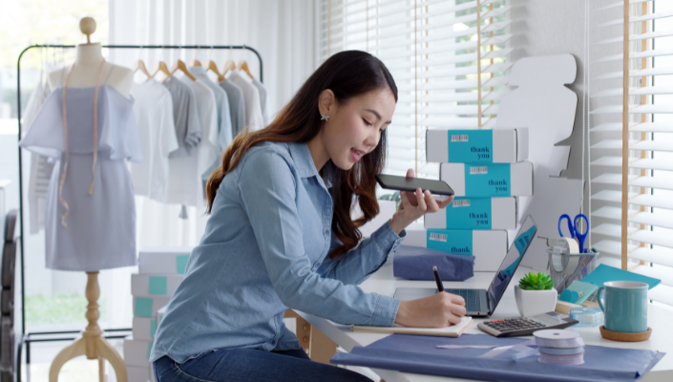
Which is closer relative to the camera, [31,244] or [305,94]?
[305,94]

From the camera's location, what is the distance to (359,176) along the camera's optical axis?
1581mm

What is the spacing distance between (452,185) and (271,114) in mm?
1830

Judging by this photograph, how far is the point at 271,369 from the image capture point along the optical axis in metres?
1.16

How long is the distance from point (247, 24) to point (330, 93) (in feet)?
7.72

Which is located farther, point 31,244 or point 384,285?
point 31,244

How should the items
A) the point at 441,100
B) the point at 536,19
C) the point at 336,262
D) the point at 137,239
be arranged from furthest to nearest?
the point at 137,239 > the point at 441,100 > the point at 536,19 > the point at 336,262

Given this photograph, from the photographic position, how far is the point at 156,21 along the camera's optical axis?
3.33 m

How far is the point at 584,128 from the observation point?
1.72 metres

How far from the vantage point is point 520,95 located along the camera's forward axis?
6.22 ft

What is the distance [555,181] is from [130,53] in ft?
7.97

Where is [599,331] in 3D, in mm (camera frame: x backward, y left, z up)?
(-1143, -488, -261)

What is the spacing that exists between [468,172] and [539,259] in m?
0.32

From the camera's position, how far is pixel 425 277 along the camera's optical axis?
163 cm

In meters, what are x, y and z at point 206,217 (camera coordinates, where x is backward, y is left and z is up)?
(-3.40, 0.72, -0.15)

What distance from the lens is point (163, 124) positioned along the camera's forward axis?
279cm

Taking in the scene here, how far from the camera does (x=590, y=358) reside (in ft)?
3.27

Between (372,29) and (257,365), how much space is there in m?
2.06

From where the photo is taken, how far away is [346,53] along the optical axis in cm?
134

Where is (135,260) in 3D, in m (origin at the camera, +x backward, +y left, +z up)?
(-2.55, 0.84, -0.29)

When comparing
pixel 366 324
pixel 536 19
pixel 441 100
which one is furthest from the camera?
pixel 441 100

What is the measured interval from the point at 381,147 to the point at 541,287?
1.78 feet

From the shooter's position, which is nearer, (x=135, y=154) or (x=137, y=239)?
(x=135, y=154)
